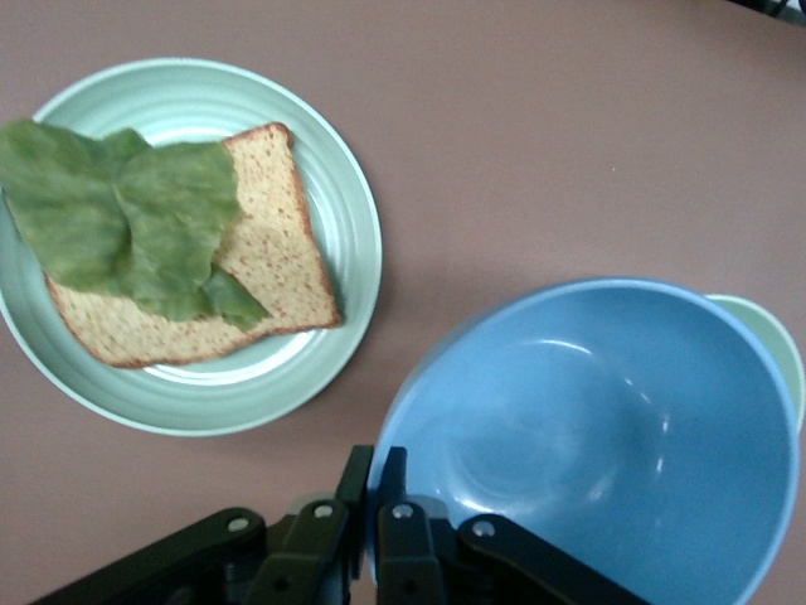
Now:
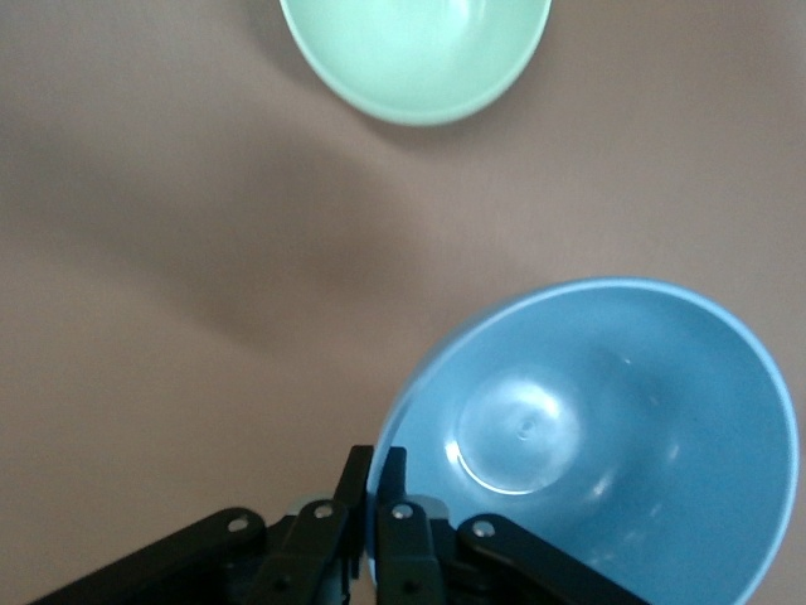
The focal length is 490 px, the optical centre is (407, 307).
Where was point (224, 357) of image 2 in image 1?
out of view
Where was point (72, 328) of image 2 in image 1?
out of view
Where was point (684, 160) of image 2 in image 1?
out of view
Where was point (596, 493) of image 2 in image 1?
moved
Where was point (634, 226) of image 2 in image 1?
out of view
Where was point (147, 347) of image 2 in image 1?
out of view
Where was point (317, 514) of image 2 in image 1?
on the gripper
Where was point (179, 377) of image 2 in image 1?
out of view
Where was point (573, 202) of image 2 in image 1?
out of view
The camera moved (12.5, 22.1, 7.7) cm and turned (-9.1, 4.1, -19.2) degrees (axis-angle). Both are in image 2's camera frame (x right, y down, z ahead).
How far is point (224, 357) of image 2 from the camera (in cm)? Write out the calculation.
Match in image 1: out of view, so can't triangulate
Depth ≈ 32.5 cm
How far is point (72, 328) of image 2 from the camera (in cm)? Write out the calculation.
Match in image 1: out of view, so can't triangulate
Depth ≈ 30.4 cm
